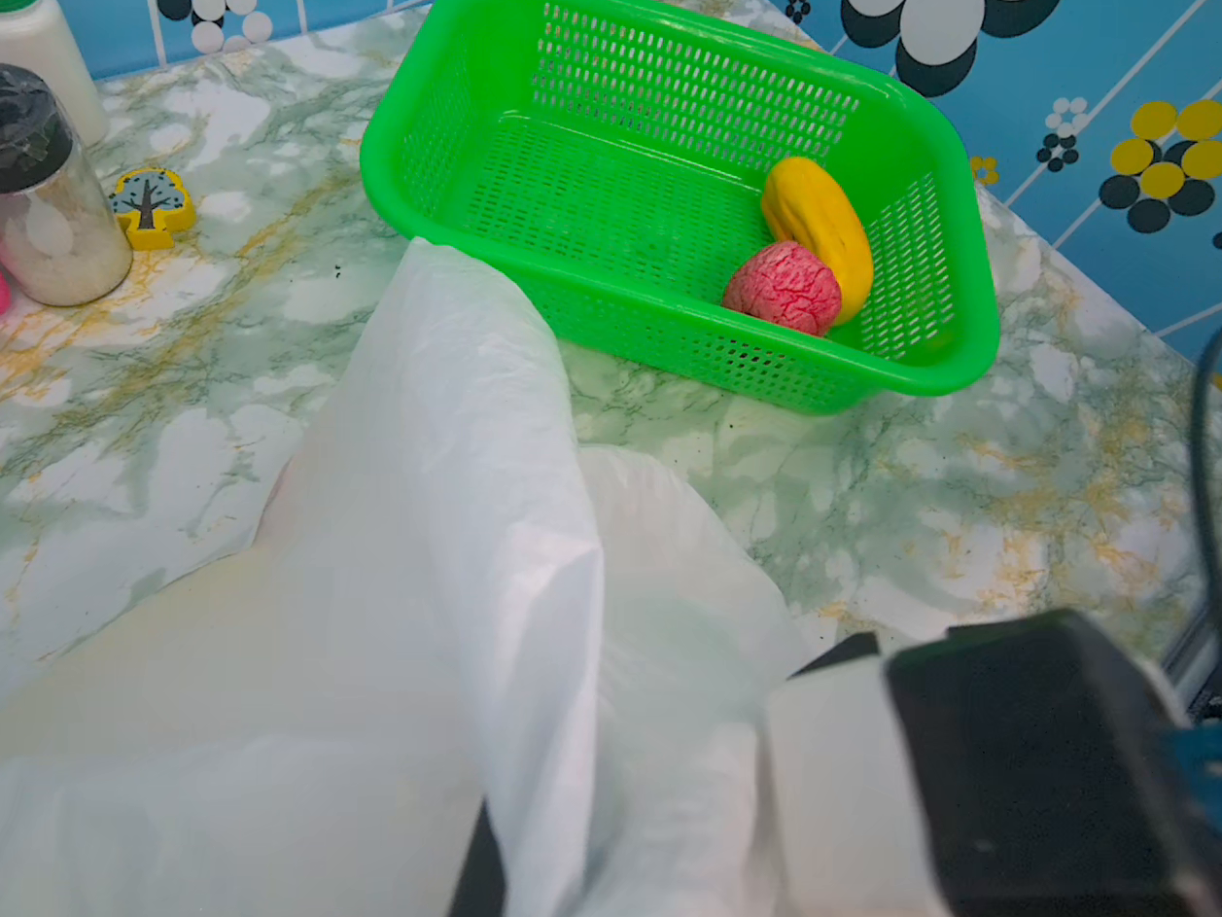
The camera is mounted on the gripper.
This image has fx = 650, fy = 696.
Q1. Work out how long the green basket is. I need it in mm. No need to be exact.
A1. Roughly 374 mm.

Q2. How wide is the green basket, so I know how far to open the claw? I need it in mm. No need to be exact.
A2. Roughly 250 mm.

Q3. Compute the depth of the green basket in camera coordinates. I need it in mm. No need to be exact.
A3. Roughly 539 mm.

